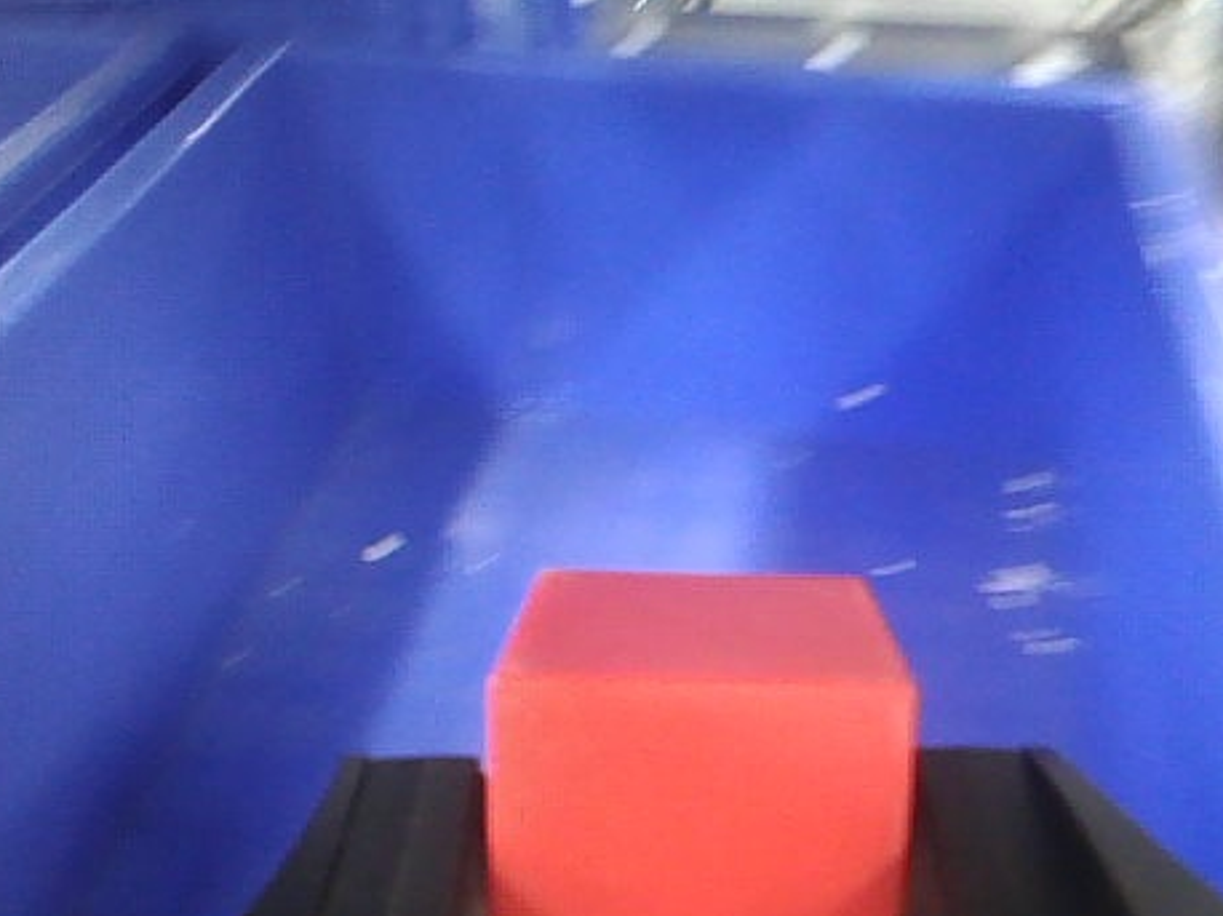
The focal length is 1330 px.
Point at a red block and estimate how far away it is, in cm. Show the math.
Location: (700, 823)
Edges: (488, 810), (909, 826)
Span in the image = sqrt((909 - 488)^2 + (826 - 810)^2) = 421 px
Physical span: about 3.4 cm
Distance = focal length * physical span / span in the image = 1330 * 3.4 / 421 = 10.7 cm
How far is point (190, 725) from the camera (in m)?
0.457
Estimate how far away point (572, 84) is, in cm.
49.8
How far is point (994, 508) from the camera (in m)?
0.542
